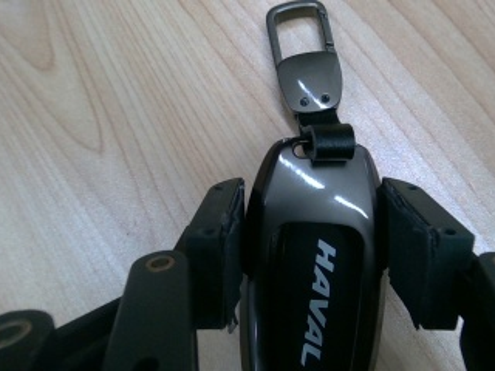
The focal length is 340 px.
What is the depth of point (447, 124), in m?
0.112
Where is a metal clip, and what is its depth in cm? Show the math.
Location: (308, 71)
Endpoints: (276, 63), (335, 49)
Apparent size = sqrt((335 - 276)^2 + (63 - 49)^2) = 61 px
Real size ≈ 2.0 cm
Distance from the camera = focal length * real size / apparent size = 340 * 2.0 / 61 = 11.1 cm
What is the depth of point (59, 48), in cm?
12.8
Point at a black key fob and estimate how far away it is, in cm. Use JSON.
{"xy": [313, 258], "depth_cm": 8.0}
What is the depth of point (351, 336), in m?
0.080
